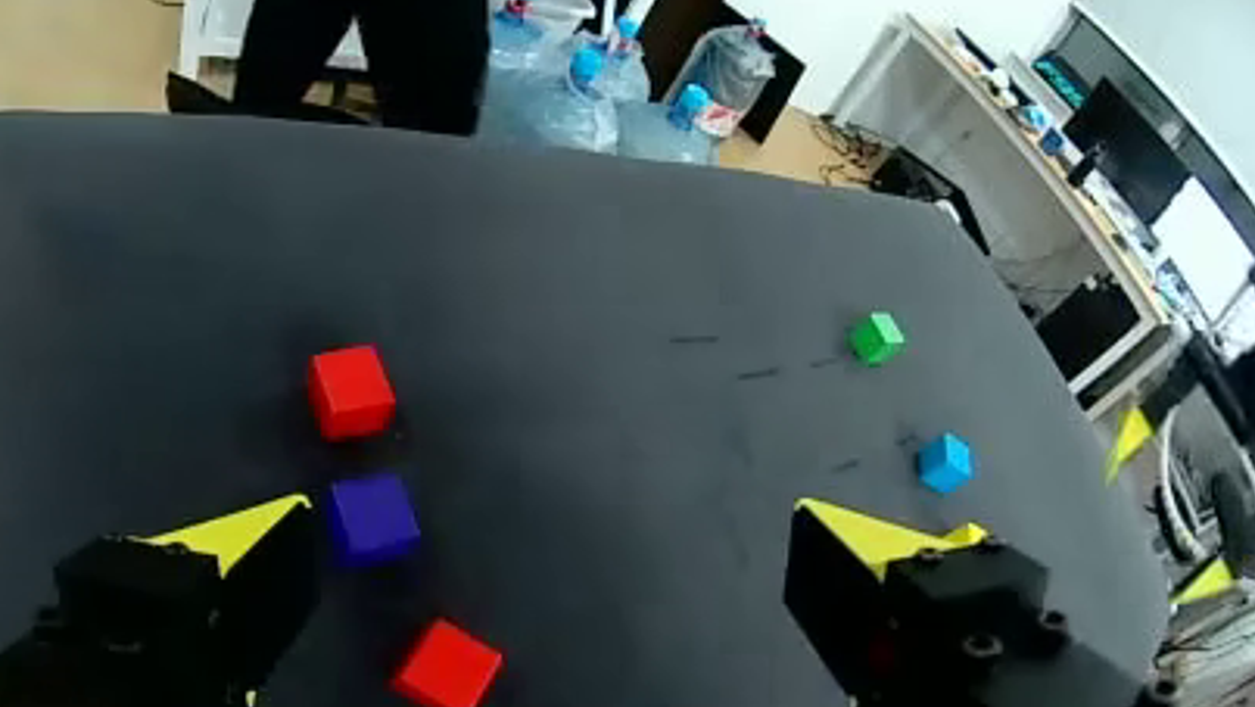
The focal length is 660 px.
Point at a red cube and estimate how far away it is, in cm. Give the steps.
Pixel: (350, 393)
Edge pixels: (337, 352), (364, 435)
Size in pixels = sqrt((364 - 337)^2 + (435 - 352)^2) = 87 px
Physical size: about 3.9 cm
Depth = focal length * physical size / size in pixels = 660 * 3.9 / 87 = 29.6 cm
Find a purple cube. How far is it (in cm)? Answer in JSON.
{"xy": [372, 518], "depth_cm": 23.9}
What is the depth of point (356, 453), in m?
0.284
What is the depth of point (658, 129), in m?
1.446
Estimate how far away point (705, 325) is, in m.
0.442
